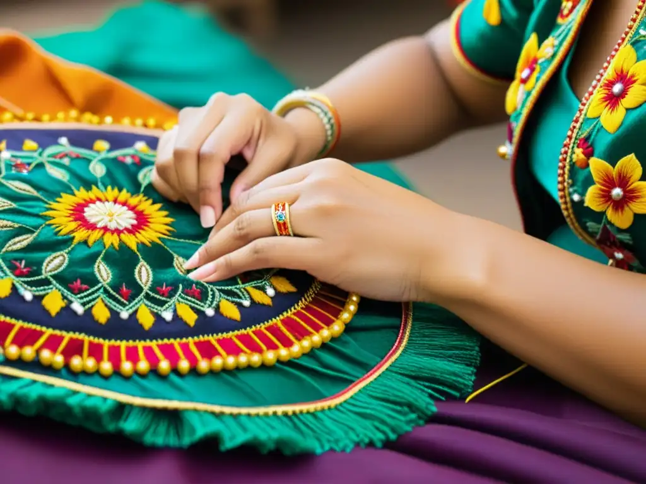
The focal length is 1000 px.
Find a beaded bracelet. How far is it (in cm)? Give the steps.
Position in the image: (318, 109)
Edges: (289, 93), (340, 135)
Span in the image = √((340 - 289)² + (135 - 93)²) = 66 px
Actual span ≈ 5.2 cm
Distance from the camera = focal length × actual span / span in the image = 1000 × 5.2 / 66 = 78.8 cm
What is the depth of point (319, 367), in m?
0.606
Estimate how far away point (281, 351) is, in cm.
60.3
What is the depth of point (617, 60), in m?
0.638
